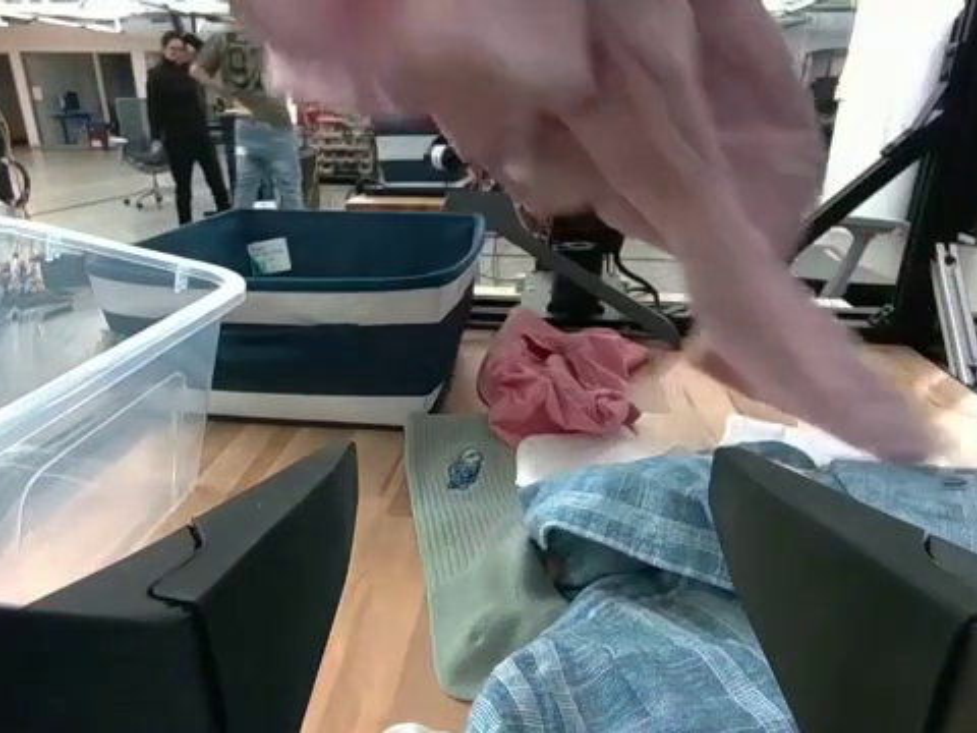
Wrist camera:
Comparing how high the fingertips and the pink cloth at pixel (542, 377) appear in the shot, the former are lower.
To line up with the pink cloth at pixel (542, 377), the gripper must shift right.
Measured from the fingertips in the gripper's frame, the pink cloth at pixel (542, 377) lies 4.2 cm to the right, 13.8 cm down and 41.9 cm forward.
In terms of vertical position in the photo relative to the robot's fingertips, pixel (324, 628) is further down.
